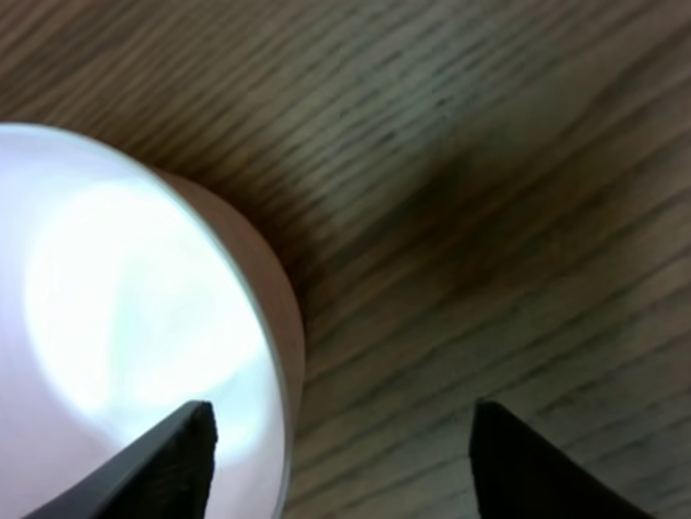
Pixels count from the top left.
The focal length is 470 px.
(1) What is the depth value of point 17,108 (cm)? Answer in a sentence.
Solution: The range from the camera to point 17,108 is 15 centimetres.
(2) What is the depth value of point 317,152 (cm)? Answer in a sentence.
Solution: The range from the camera to point 317,152 is 13 centimetres.
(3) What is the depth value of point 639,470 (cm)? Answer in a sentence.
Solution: The range from the camera to point 639,470 is 13 centimetres.
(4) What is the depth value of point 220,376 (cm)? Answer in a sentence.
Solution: The range from the camera to point 220,376 is 15 centimetres.
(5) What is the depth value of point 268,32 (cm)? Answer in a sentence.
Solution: The range from the camera to point 268,32 is 13 centimetres.
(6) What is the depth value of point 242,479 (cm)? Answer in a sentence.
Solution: The range from the camera to point 242,479 is 14 centimetres.
